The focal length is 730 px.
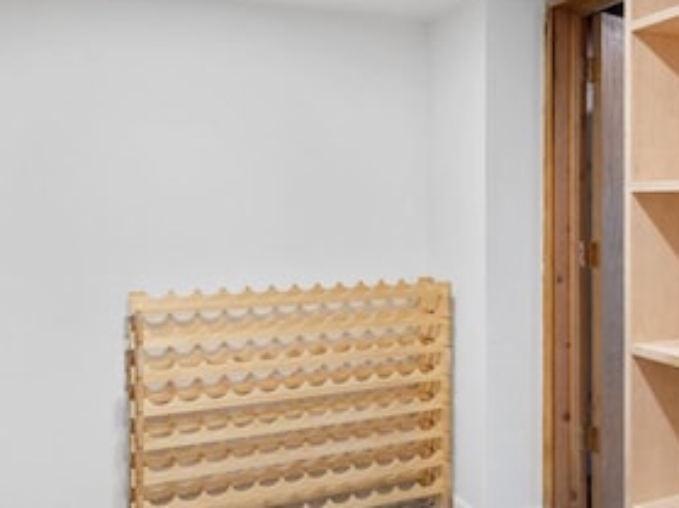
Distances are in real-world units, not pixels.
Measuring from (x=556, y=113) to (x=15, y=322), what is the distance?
2.26m

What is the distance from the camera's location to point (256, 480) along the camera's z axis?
3141 mm

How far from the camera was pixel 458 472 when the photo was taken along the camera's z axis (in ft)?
10.6

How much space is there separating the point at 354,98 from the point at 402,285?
34.2 inches

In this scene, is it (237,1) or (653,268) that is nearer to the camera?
(653,268)

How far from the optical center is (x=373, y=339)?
3.20 metres

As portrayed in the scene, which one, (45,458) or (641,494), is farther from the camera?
(45,458)

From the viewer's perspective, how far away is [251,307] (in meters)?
3.05

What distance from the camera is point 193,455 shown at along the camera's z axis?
3038 mm

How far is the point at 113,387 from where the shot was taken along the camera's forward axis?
307 cm

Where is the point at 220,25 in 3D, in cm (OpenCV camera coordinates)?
(-48, -96, 310)

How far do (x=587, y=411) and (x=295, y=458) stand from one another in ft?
4.08

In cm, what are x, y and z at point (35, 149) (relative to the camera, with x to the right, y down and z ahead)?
(-112, -40, 294)

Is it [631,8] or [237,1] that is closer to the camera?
[631,8]

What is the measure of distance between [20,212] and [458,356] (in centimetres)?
183

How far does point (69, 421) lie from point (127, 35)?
4.99 feet

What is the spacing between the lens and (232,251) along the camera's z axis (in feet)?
10.5

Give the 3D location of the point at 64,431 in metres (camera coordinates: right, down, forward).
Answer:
(-1.03, 0.67, 3.04)

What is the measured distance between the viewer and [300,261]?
10.7 feet

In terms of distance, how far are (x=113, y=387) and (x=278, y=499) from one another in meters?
0.79

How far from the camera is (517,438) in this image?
3.05 m
